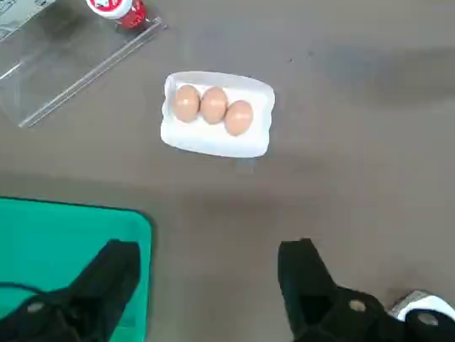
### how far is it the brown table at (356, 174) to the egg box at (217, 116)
About 259 millimetres apart.

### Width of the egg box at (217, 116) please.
It measures about 175 millimetres.

